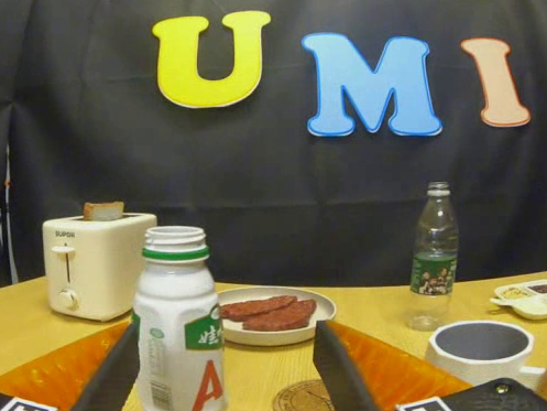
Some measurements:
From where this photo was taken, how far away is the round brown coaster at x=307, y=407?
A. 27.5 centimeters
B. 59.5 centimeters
A
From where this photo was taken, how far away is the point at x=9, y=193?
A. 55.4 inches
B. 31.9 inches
B
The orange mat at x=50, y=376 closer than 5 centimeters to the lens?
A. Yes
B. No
B
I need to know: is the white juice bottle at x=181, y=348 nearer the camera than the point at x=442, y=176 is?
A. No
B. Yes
B
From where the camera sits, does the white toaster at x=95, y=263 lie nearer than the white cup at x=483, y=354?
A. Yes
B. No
B
